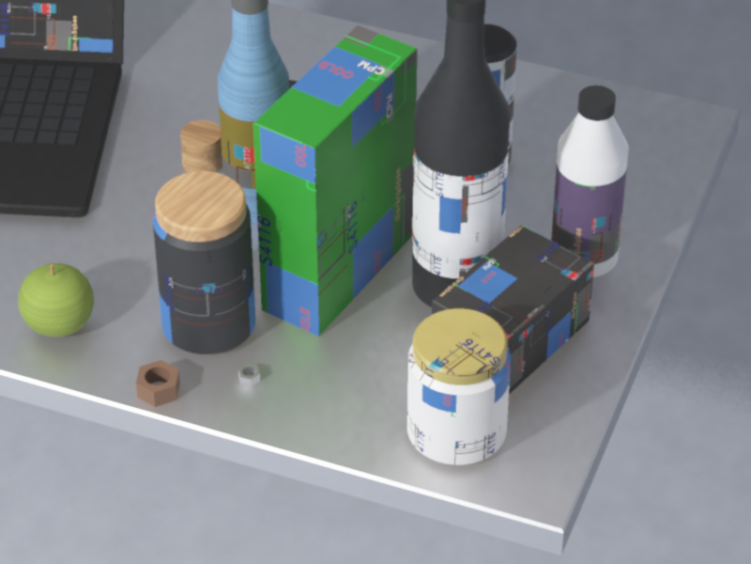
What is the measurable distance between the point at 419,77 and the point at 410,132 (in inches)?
10.10

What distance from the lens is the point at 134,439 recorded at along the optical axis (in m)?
2.805

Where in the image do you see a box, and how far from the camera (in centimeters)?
[527,296], 188.1 centimeters

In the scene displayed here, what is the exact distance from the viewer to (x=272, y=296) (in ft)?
6.380

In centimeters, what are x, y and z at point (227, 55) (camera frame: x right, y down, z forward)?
(-12.3, -18.7, 195.1)

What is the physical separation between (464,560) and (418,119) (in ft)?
3.053

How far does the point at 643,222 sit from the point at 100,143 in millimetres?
489

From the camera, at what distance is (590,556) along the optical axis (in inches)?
105.22

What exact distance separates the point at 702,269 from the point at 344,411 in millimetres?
1231

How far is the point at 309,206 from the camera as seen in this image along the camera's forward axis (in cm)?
184.9

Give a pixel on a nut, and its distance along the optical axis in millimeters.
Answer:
[249, 379], 1895 millimeters

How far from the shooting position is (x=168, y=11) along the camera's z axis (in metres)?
2.268

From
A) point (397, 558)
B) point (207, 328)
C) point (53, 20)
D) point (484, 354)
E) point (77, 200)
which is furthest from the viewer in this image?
point (397, 558)

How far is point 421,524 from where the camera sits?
2.707 meters

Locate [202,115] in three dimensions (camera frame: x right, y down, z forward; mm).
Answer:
(-159, -153, 2153)

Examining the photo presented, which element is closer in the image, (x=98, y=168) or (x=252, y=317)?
(x=252, y=317)

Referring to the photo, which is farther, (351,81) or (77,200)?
(77,200)

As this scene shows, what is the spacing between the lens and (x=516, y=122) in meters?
2.146

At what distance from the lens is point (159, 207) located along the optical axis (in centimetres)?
184.8
